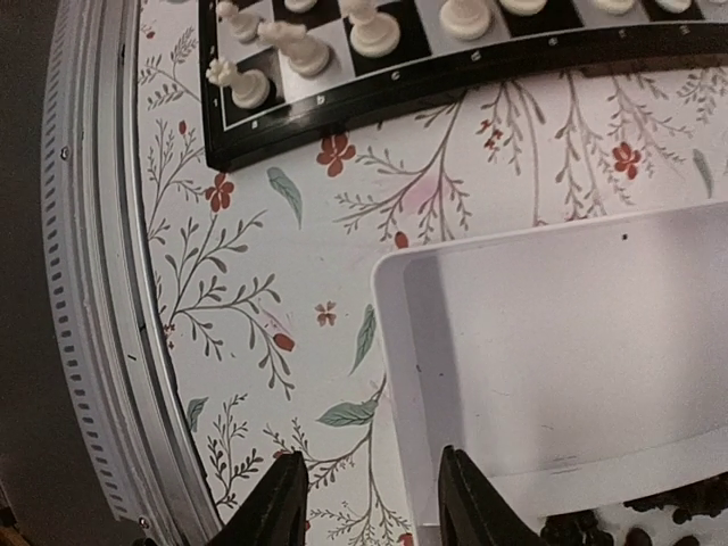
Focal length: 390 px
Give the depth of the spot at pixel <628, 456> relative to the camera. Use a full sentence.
Looking through the camera, the spot at pixel <628, 456> is about 12.8 cm away.
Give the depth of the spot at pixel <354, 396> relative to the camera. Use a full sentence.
Looking through the camera, the spot at pixel <354, 396> is about 16.4 cm away.
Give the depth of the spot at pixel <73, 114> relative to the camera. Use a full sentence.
Looking through the camera, the spot at pixel <73, 114> is about 21.8 cm away.
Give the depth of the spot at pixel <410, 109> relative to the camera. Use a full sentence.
Looking through the camera, the spot at pixel <410, 109> is about 15.2 cm away.
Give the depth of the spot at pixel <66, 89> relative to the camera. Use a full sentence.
Looking through the camera, the spot at pixel <66, 89> is about 22.3 cm away.
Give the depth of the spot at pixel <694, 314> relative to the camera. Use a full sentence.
Looking through the camera, the spot at pixel <694, 314> is about 12.0 cm away.
